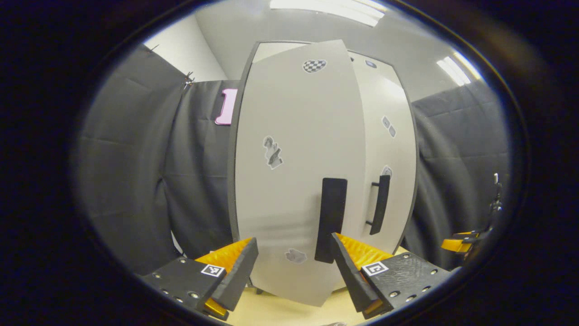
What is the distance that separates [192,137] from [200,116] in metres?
0.16

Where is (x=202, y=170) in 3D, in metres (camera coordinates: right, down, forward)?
(-0.482, 0.031, 0.710)

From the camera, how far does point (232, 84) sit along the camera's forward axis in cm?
80.6

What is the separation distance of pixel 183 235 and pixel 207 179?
17.80 inches

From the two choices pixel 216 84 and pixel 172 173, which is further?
pixel 216 84

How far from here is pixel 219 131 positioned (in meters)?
0.77

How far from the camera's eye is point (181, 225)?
613mm

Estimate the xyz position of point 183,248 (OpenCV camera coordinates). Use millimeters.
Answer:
(-683, 608, 595)

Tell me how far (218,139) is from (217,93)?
39.1 centimetres

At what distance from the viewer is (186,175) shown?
66.9 centimetres

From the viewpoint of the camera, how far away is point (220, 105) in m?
0.78

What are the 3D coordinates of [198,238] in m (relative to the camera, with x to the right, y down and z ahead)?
(-0.548, 0.500, 0.645)

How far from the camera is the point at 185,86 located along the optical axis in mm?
711

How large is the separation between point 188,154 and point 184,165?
0.250 ft

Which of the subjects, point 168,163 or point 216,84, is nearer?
point 168,163

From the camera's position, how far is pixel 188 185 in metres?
0.67

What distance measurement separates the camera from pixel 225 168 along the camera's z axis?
75.3 cm

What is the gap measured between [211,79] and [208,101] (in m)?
0.85

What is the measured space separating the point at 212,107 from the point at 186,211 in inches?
29.22

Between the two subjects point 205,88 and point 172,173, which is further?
point 205,88

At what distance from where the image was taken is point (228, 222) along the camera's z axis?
71.5 cm
